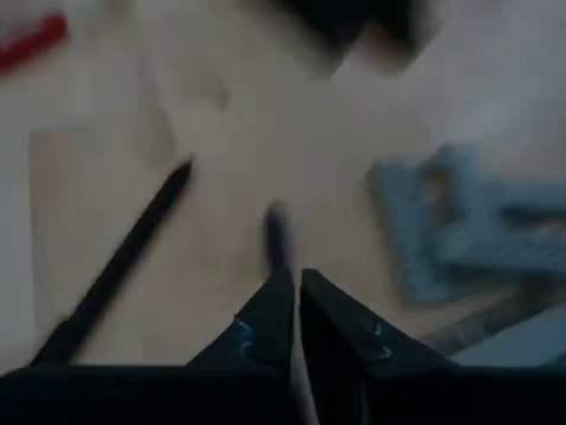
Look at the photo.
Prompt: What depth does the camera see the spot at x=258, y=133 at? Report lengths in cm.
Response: It's about 22.8 centimeters away.

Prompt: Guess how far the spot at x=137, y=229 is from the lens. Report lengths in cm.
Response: Depth: 18.6 centimeters.

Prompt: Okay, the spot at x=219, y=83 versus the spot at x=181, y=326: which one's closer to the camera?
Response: The nearer one is the spot at x=181, y=326.

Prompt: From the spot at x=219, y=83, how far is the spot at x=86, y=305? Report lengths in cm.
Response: Around 16.0 centimeters.

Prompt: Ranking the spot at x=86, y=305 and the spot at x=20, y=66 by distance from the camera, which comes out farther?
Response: The spot at x=20, y=66 is farther.

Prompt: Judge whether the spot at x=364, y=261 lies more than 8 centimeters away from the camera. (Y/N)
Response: Y.

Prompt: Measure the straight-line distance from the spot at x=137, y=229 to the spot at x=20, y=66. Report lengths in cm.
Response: About 16.3 centimeters apart.

